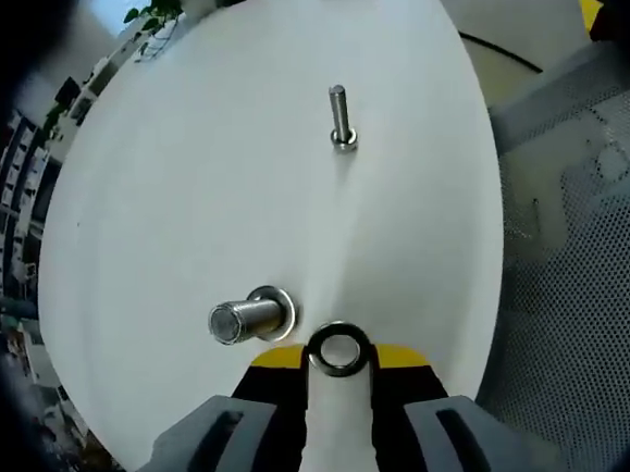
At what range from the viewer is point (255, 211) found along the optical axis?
176 millimetres

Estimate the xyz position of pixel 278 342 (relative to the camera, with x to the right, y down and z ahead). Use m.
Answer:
(-0.027, 0.075, 0.150)

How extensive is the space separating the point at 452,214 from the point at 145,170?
331 mm

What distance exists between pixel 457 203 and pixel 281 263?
13.8 centimetres

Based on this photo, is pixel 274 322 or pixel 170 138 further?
pixel 170 138

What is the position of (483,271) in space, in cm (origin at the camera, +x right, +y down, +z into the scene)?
(12.1, 2.5, 13.3)

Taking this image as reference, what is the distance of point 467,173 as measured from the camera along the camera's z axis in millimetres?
151

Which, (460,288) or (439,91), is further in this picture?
(439,91)

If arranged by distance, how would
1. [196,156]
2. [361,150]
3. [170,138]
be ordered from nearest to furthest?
[361,150]
[196,156]
[170,138]

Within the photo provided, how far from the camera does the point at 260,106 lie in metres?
0.204

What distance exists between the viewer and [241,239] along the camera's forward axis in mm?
173

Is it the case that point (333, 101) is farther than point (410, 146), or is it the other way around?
point (410, 146)

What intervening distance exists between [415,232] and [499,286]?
0.265 ft

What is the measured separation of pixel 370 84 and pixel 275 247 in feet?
0.584

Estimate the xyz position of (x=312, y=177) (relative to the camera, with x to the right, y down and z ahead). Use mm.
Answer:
(-2, -44, 173)

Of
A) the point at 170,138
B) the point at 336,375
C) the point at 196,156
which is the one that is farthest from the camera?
the point at 170,138

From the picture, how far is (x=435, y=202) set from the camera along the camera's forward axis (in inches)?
5.95

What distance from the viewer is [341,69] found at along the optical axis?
19.9 centimetres

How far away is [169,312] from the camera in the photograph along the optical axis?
17.3 cm

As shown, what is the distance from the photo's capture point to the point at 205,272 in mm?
174

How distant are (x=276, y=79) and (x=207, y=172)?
0.415 ft

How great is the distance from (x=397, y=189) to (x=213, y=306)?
0.549 ft

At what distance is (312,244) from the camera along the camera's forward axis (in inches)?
6.35
